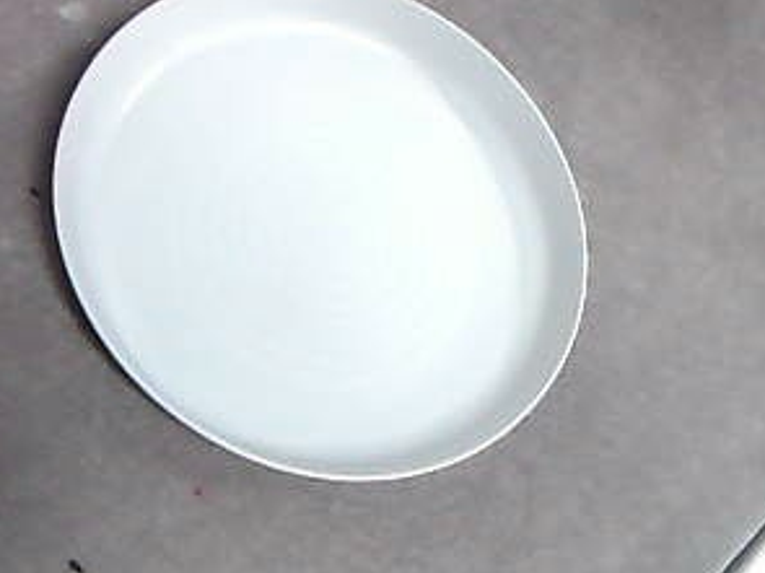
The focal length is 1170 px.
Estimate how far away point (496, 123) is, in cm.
44.6
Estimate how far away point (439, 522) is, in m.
0.405
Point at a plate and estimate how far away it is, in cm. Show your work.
Position in the image: (320, 211)
Edges: (58, 225), (582, 225)
Size in pixels = 582 - 58 = 524 px
True size ≈ 18.6 cm
Depth = focal length · true size / size in pixels = 1170 · 18.6 / 524 = 41.5 cm
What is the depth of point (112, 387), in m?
0.376
